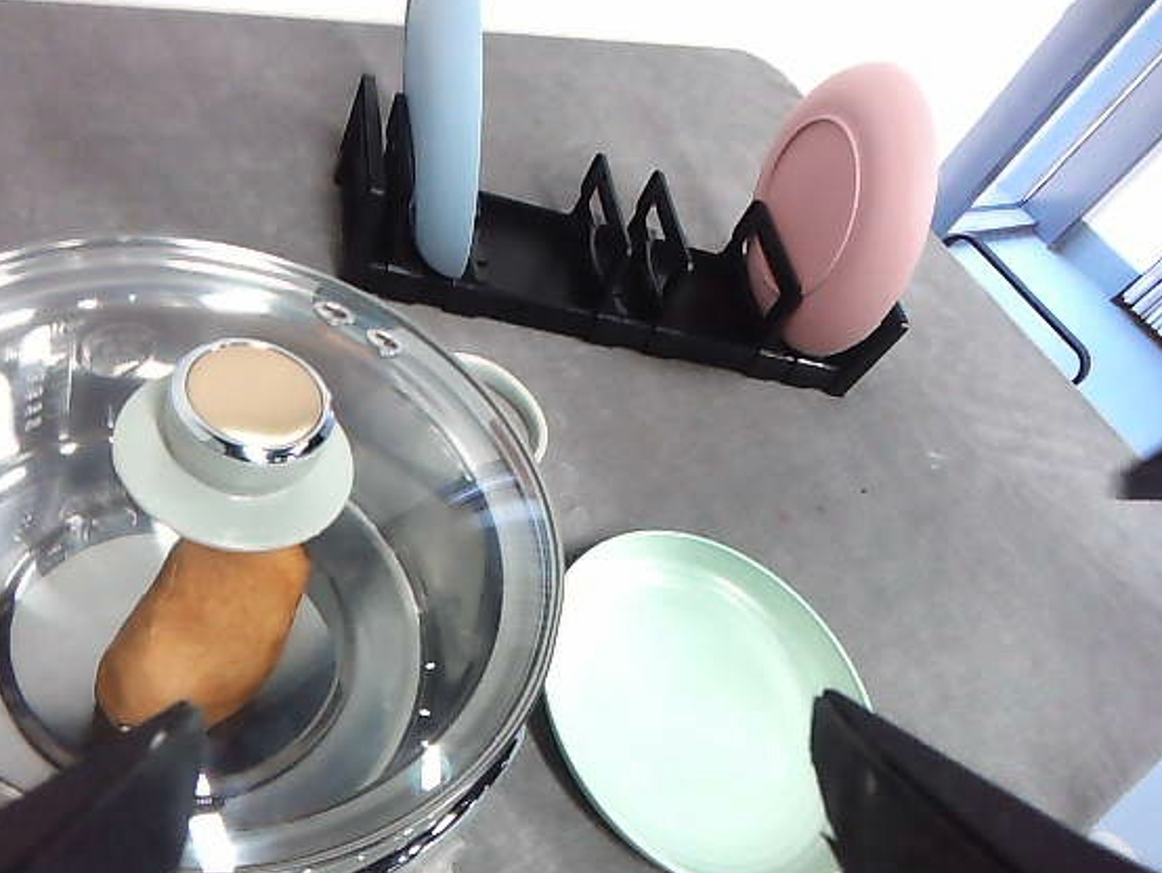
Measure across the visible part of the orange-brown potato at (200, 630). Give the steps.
True span ≈ 5.1 cm
Opposite edges: (145, 594), (270, 675)
Apparent span = √((270 − 145)² + (675 − 594)²) = 149 px
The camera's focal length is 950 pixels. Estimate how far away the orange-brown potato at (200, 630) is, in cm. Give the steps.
Depth = focal length × true span / apparent span = 950 × 5.1 / 149 = 32.5 cm
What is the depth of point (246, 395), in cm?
27.6
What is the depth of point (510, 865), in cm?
43.0
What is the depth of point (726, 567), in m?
0.574
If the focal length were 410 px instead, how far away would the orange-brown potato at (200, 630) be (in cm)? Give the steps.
Depth = focal length × true span / apparent span = 410 × 5.1 / 149 = 14.0 cm
